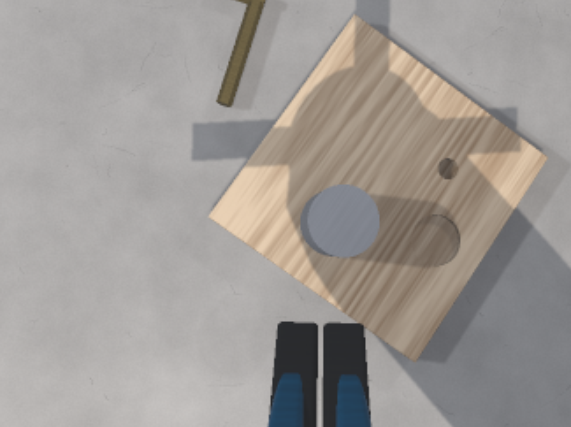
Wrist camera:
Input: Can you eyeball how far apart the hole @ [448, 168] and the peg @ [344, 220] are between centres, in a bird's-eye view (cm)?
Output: 6
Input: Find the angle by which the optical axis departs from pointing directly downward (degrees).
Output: 7
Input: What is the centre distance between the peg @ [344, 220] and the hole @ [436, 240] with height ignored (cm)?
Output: 5
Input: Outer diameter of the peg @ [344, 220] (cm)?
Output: 3
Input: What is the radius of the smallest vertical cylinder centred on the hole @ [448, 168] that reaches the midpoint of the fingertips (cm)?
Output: 11
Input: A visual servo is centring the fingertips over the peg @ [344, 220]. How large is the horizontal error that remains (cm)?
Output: 4
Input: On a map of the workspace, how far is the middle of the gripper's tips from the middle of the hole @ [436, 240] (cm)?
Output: 9
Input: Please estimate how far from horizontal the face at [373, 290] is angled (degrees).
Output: 0
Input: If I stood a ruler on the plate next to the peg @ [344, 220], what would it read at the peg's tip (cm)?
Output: 3
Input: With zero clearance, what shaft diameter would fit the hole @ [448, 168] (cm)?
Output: 1
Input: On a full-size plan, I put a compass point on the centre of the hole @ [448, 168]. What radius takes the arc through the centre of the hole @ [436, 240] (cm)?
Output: 4
